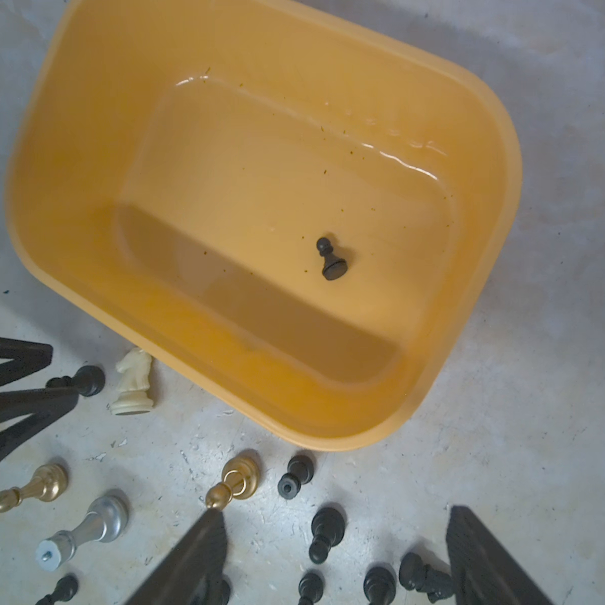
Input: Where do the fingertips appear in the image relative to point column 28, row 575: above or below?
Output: The fingertips appear above point column 28, row 575 in the image.
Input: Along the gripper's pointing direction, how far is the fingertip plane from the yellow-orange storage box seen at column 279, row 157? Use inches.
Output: 6.9 in from the fingertips.
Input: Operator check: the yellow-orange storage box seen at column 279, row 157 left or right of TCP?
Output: For the yellow-orange storage box seen at column 279, row 157, it's left.
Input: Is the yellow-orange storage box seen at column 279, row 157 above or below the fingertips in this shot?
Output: The yellow-orange storage box seen at column 279, row 157 appears above the fingertips in the shot.
